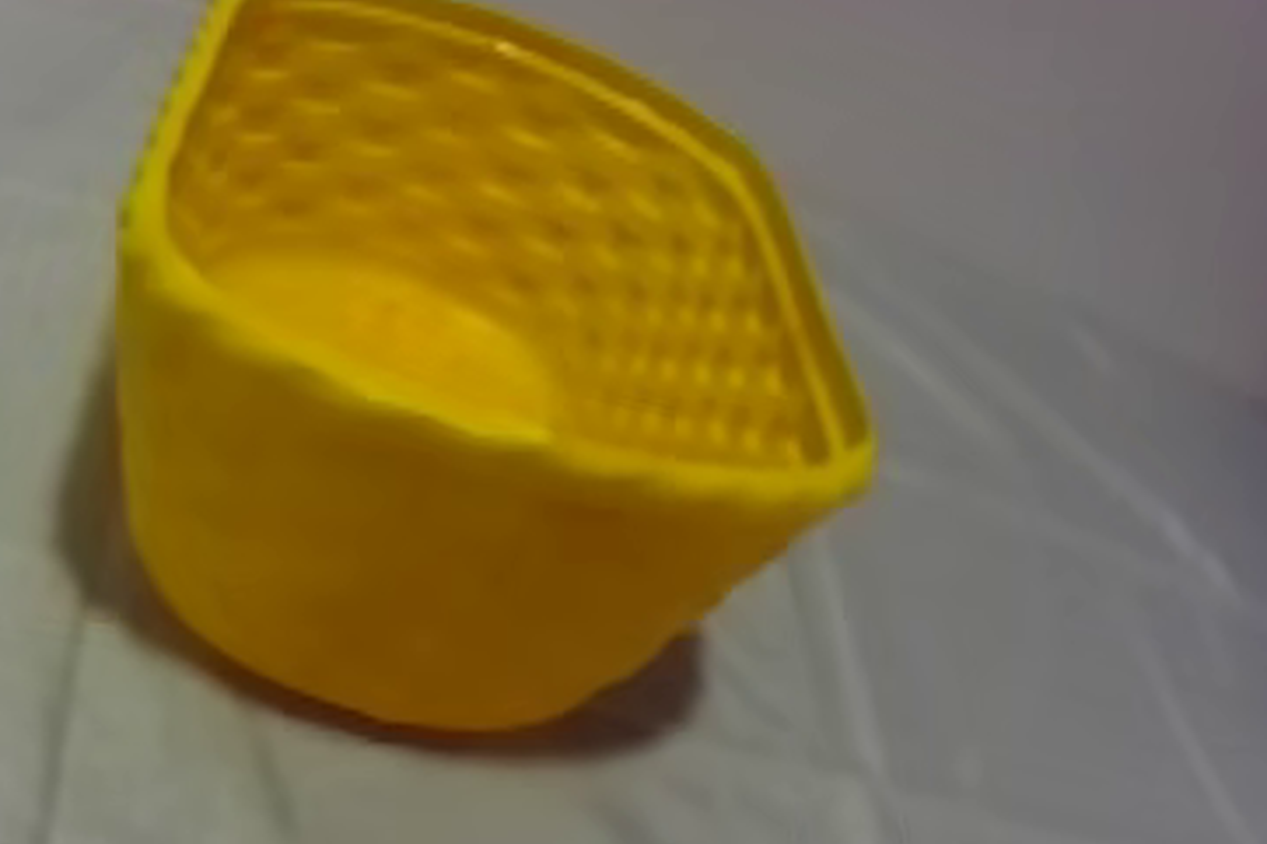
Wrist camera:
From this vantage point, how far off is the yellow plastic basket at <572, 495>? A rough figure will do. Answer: 25 cm
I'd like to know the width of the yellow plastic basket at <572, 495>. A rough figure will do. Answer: 15 cm
